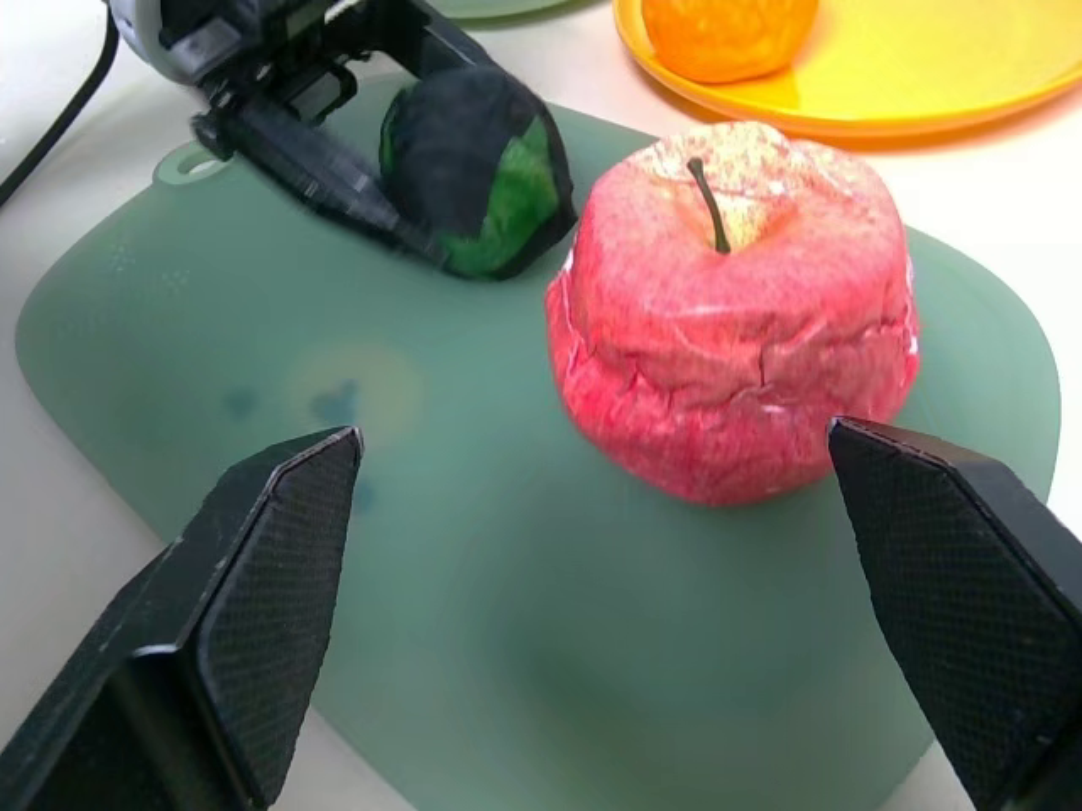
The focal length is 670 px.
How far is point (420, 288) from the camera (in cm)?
21.0
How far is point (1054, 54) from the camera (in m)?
0.24
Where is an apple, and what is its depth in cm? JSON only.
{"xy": [734, 340], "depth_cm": 11.3}
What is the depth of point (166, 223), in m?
0.25
